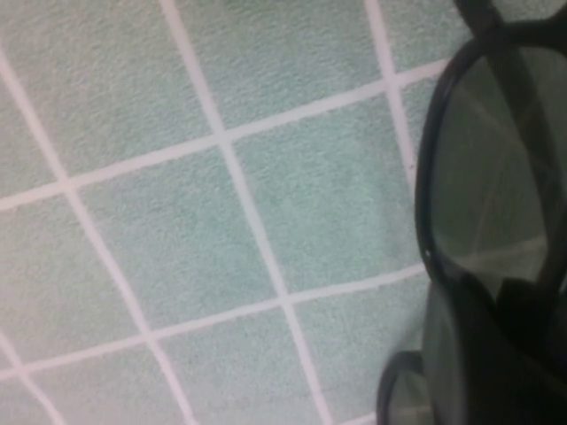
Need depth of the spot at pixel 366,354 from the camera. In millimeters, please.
approx. 154 mm

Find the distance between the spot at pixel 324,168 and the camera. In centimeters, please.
approx. 12.9 cm

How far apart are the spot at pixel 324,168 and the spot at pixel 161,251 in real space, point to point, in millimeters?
approx. 48 mm

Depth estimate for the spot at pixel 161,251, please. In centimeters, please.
approx. 14.0 cm

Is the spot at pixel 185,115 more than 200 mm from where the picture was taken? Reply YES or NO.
NO

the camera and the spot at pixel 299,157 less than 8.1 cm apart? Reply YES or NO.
NO

